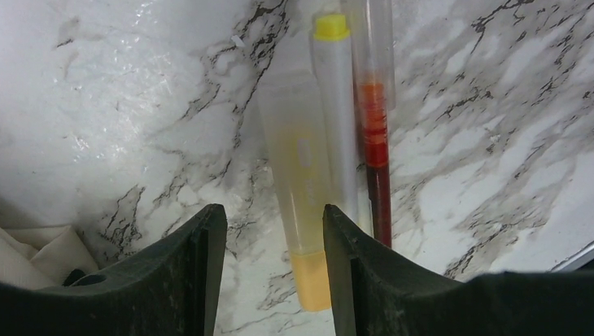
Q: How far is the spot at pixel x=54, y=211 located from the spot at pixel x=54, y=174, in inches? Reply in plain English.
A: roughly 0.8 inches
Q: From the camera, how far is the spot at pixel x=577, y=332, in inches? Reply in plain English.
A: Close to 1.2 inches.
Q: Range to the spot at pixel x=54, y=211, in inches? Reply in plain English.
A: Its depth is about 6.3 inches.
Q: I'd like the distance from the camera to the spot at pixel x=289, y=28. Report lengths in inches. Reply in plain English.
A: 5.0 inches from the camera.
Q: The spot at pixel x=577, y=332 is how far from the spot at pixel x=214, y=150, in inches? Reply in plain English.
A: I'd say 5.3 inches.
